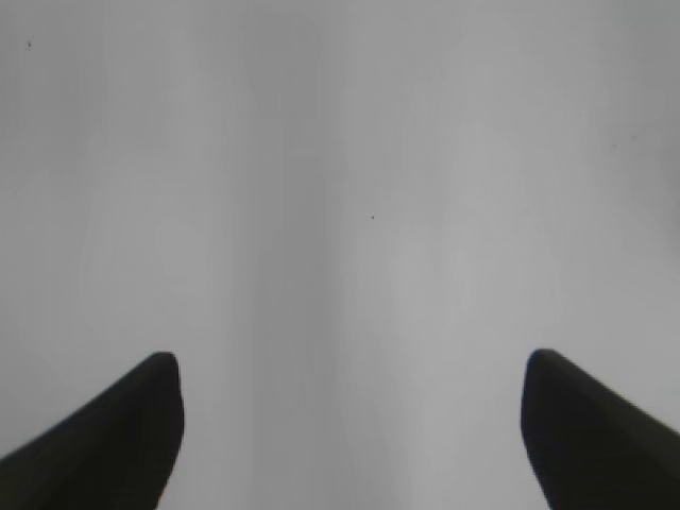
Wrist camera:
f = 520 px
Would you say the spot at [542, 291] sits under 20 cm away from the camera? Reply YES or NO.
NO
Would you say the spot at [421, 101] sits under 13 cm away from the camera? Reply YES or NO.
NO
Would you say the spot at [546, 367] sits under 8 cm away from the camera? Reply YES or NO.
NO
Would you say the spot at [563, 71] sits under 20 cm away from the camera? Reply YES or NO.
NO
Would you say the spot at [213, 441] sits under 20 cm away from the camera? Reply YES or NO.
NO
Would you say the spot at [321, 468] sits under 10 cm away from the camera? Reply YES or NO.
NO
